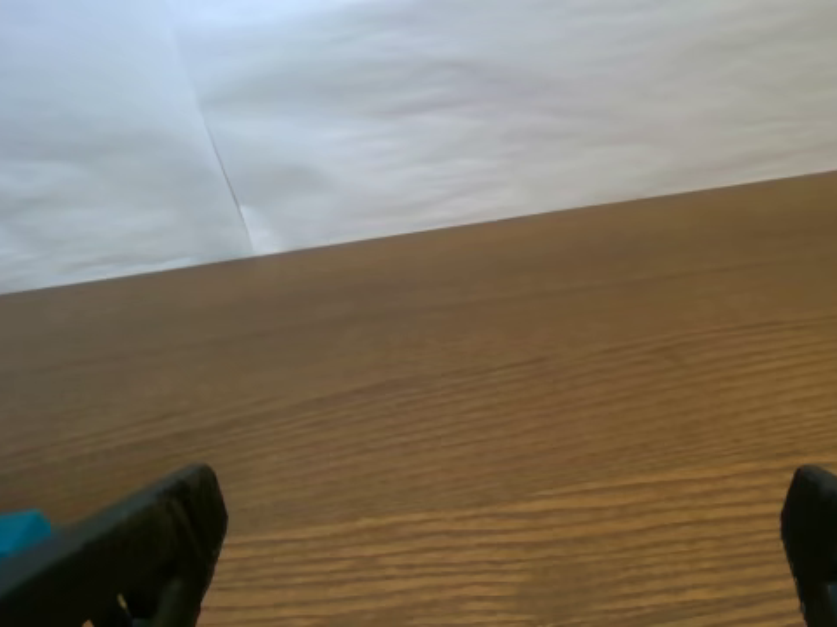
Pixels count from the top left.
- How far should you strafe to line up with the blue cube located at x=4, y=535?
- left: 264 mm
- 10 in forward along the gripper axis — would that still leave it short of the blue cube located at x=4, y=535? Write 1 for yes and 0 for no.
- 0
